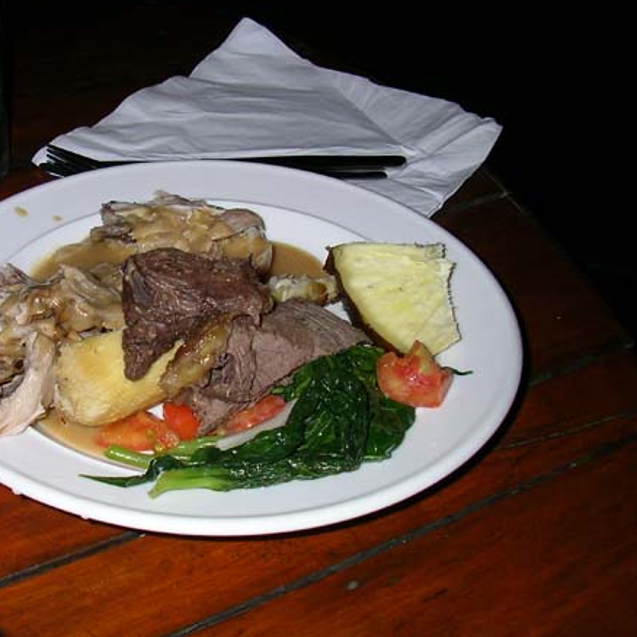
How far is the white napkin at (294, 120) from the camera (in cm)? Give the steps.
Edges: (59, 135), (463, 185)
Real size ≈ 26.6 cm
Apparent size = √((463 - 59)² + (185 - 135)²) = 407 px
Focal length ≈ 990 px
Distance from the camera = focal length · real size / apparent size = 990 · 26.6 / 407 = 64.7 cm
